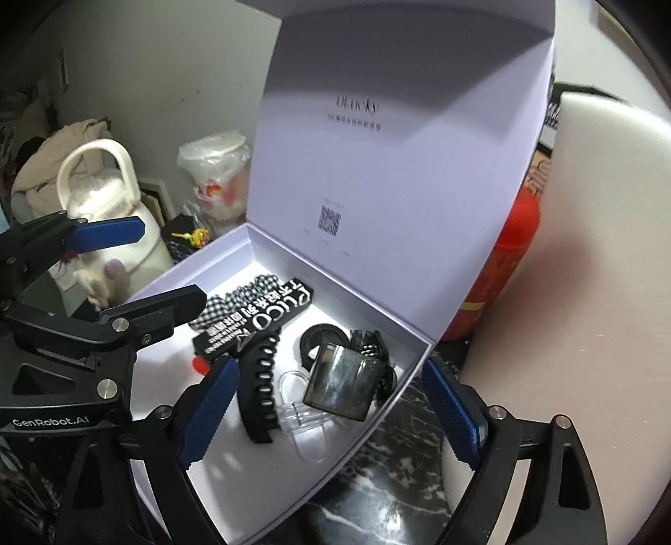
The depth at the point at 412,490 is 14.7 cm.
The depth at the point at 202,246 is 31.7 cm.
The depth at the point at 360,255 is 18.6 cm.
The depth at the point at 279,333 is 22.9 cm.
